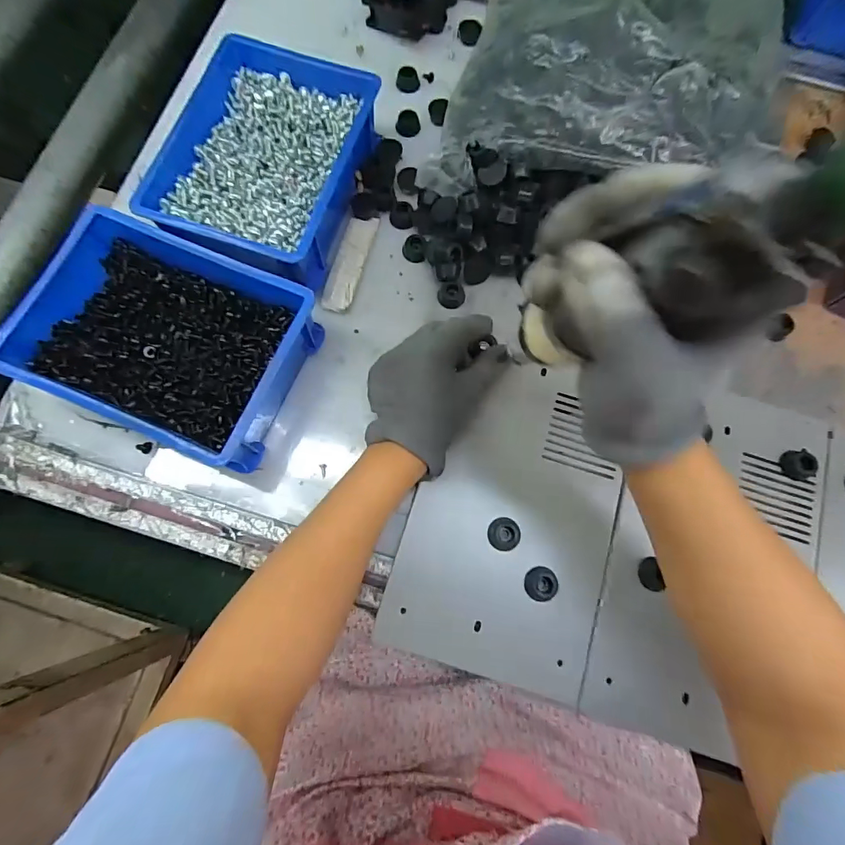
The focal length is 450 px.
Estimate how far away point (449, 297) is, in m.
0.403
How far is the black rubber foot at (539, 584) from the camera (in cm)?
33.6
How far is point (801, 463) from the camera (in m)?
0.362
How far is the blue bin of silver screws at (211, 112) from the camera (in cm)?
39.7
